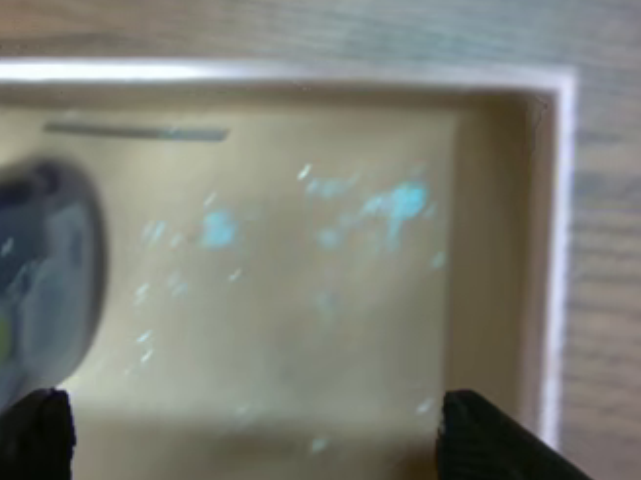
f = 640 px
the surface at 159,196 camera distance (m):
0.223
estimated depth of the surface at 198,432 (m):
0.234
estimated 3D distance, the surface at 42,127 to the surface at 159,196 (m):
0.051
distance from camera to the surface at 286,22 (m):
0.215
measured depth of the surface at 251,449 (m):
0.234
